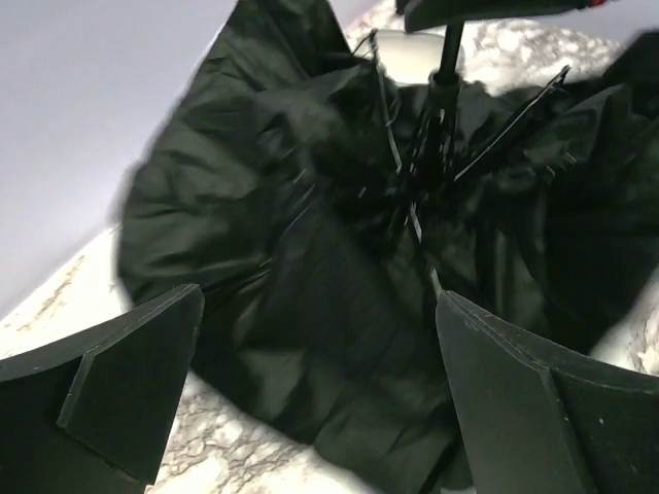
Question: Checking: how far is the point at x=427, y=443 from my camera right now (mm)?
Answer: Close to 340 millimeters.

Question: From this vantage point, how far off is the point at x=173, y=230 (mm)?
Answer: That's 356 millimeters.

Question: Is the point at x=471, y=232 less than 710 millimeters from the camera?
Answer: Yes.

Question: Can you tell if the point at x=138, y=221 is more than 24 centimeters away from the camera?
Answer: Yes.

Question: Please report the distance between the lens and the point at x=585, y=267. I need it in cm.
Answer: Close to 29.8 centimeters.

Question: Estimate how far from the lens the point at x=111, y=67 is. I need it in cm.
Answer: Roughly 49.6 centimeters from the viewpoint.

